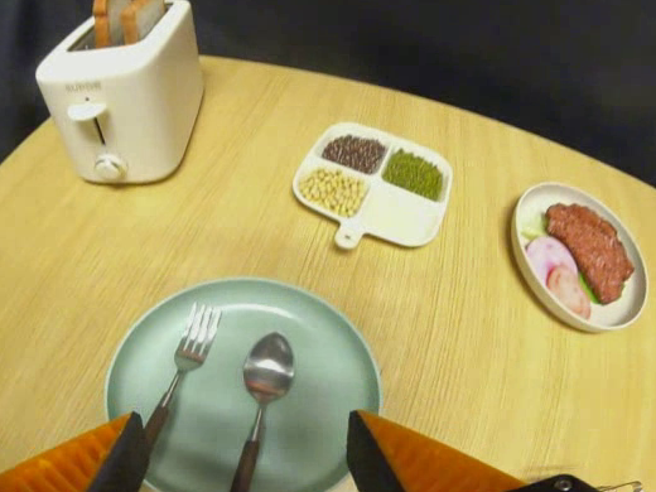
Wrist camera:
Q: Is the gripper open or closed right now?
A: The gripper is open, with its two orange-and-black fingers spread apart.
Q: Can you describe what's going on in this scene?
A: A gripper with orange-and-black fingers is over a light wooden table set with food and kitchen items. A pale green plate holds a fork and a spoon, and beyond it are a white toaster with bread in it, a divided dish with beans or grains, and a bowl with what looks like a meat patty and sliced vegetables. The background behind the table is dark.
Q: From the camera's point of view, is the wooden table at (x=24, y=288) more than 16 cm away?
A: yep
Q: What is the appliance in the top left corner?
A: A white toaster
